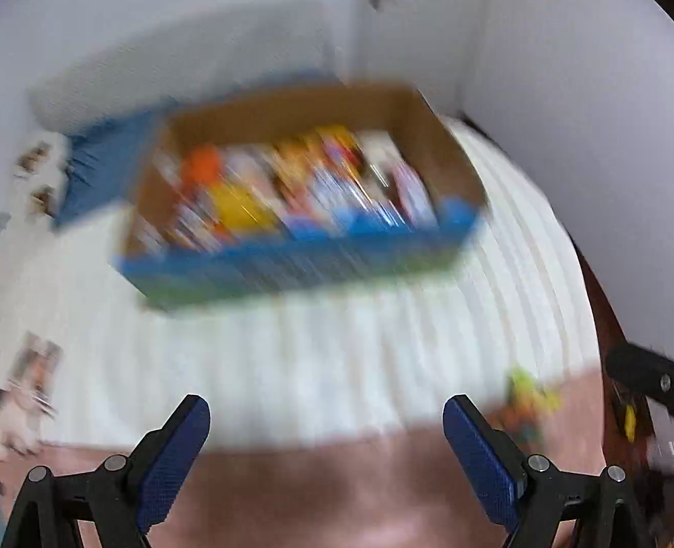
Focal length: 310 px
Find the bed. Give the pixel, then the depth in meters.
348,371, 0.283 m
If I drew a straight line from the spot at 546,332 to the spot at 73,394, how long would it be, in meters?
About 0.568 m
